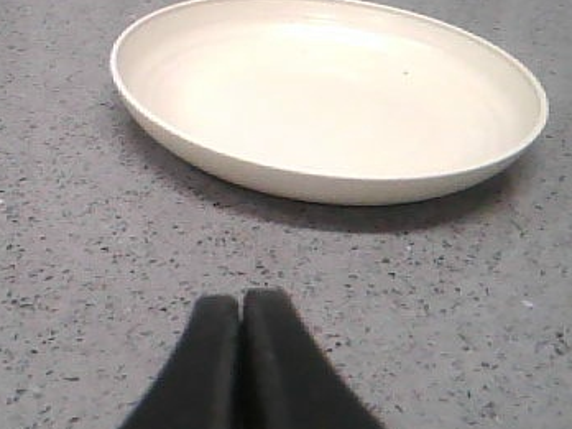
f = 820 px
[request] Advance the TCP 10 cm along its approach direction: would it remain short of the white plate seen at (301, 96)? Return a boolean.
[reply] True
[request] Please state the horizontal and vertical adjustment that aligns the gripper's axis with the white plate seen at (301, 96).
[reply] You'd move 3.7 cm right and 5.3 cm down.
